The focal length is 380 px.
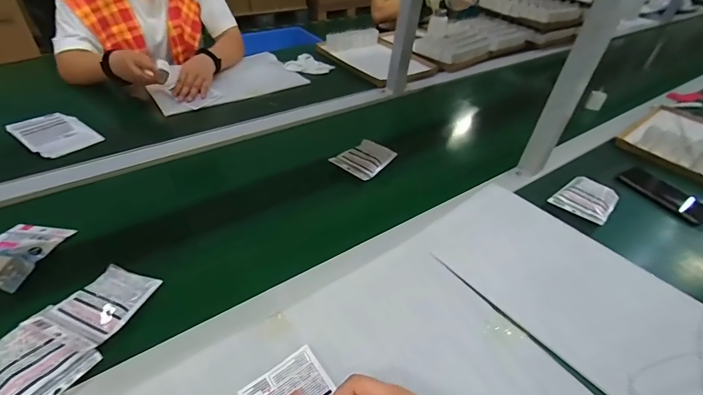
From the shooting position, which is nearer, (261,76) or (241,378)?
(241,378)

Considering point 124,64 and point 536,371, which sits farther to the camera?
point 124,64

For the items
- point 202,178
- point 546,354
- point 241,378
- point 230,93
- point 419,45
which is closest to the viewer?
point 241,378

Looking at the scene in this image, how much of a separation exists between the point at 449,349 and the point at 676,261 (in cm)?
69.9

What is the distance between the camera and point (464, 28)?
143.6 cm

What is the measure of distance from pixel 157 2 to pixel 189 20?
9.0 cm

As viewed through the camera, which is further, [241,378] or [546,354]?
[546,354]

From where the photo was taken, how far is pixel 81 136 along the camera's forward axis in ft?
2.452

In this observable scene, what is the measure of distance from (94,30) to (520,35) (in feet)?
4.848

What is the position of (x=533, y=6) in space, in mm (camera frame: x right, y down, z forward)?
(681, -719, 1446)

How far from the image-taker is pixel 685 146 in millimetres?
899

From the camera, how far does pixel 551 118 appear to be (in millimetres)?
750

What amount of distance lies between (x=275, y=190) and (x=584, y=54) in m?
0.647

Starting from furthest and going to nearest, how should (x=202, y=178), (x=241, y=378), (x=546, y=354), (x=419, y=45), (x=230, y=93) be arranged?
(x=419, y=45) → (x=230, y=93) → (x=202, y=178) → (x=546, y=354) → (x=241, y=378)

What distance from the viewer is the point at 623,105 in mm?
1103

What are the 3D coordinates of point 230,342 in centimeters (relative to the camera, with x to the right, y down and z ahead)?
(-15.4, 18.3, 47.2)

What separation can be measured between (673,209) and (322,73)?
908mm

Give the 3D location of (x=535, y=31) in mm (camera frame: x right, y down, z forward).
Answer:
(704, -640, 1477)

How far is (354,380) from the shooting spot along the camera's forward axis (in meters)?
0.397

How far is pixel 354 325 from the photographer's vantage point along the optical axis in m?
0.519

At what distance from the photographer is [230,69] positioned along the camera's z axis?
3.739 feet

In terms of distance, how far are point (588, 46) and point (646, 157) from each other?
0.409 metres

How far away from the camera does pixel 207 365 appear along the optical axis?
1.463 ft
